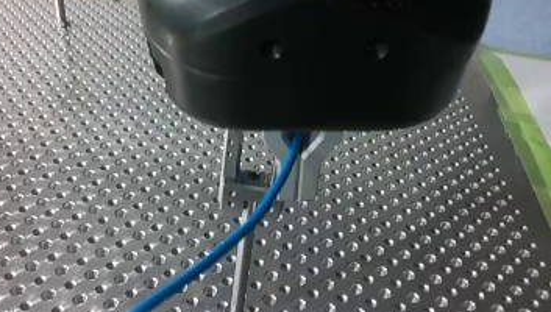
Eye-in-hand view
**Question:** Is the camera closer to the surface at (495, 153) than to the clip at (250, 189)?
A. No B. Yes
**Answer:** A.

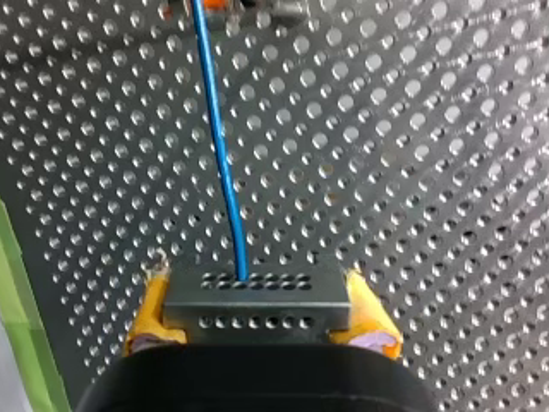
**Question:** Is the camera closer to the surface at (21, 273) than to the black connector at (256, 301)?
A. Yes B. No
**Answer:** B.

